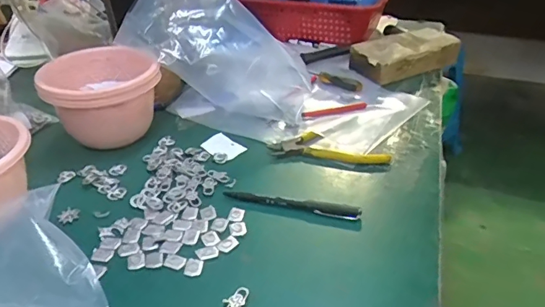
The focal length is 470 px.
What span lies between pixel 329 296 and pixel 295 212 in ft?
0.354

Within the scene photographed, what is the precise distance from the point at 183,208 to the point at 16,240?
167mm

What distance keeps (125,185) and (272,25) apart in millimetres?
534

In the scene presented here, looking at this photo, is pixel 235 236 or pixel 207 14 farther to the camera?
pixel 207 14

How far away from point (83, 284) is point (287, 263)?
182mm

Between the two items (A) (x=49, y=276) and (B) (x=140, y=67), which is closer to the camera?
(A) (x=49, y=276)

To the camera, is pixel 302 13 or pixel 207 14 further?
pixel 302 13

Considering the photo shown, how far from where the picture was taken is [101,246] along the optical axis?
0.466 metres

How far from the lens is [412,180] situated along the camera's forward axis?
0.553 m

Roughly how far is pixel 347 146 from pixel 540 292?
3.955 ft

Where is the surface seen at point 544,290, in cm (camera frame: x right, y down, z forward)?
(85.0, 43.0, 146.4)

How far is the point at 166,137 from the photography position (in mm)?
638

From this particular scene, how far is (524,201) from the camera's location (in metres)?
1.939

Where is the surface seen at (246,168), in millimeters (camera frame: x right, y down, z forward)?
(-32, 19, 580)

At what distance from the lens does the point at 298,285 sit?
42.7 cm

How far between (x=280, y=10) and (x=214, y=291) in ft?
2.132

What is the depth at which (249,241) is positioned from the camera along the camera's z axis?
0.473 m

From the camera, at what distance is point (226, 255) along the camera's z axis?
0.456 meters

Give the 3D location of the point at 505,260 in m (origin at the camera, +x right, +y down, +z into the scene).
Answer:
(0.781, 0.358, 1.566)

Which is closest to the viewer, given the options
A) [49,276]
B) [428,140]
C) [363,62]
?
[49,276]

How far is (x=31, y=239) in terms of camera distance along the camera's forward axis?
1.313 ft

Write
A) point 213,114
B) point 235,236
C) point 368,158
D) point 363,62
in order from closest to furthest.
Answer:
point 235,236 → point 368,158 → point 213,114 → point 363,62

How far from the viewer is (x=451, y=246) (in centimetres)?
159.6
